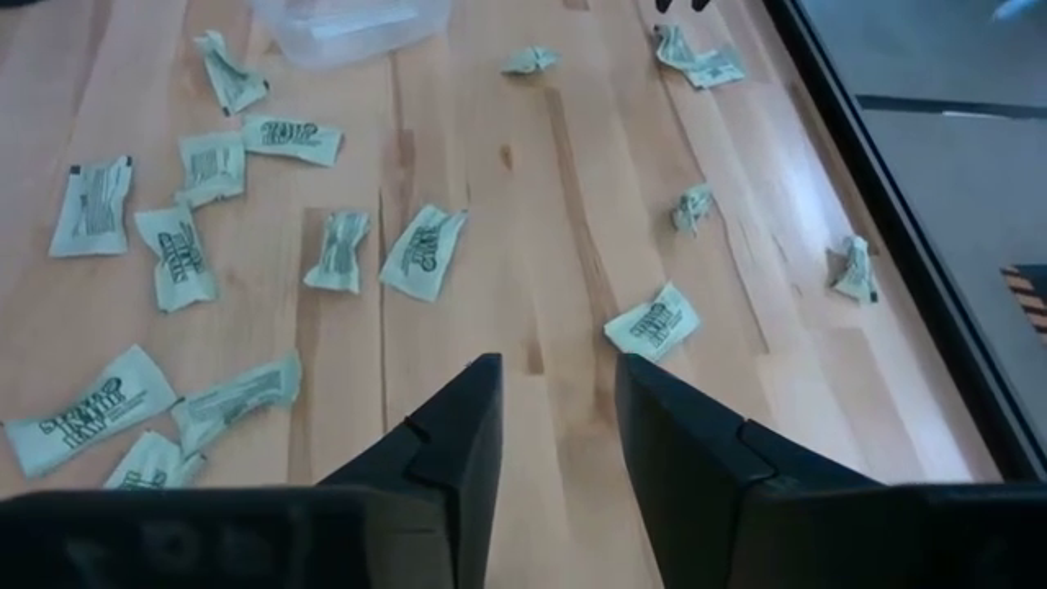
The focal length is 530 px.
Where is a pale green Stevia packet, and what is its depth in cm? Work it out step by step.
Location: (89, 229)
Endpoints: (62, 204), (123, 208)
Span in the image = √((123 − 62)² + (208 − 204)²) = 61 px
True span ≈ 3.2 cm
Distance = focal length × true span / span in the image = 530 × 3.2 / 61 = 27.8 cm
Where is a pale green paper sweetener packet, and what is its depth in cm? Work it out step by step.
Location: (656, 324)
Endpoints: (639, 306), (668, 350)
Span in the image = √((668 − 639)² + (350 − 306)²) = 53 px
True span ≈ 3.1 cm
Distance = focal length × true span / span in the image = 530 × 3.1 / 53 = 31.0 cm
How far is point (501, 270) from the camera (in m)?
0.32
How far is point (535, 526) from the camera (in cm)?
25.6
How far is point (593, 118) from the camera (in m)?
0.39
